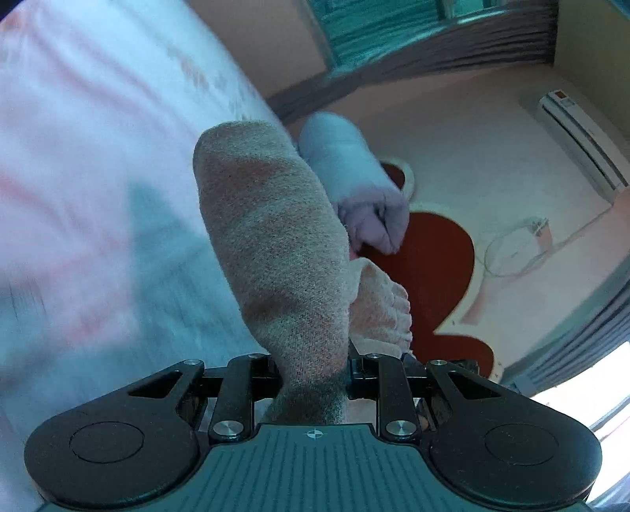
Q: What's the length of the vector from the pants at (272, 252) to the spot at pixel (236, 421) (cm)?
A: About 7.1 cm
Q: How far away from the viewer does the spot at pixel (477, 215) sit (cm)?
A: About 137.8 cm
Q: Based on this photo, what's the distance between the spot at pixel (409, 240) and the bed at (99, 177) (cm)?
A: About 136.6 cm
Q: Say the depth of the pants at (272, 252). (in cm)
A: About 12.0 cm
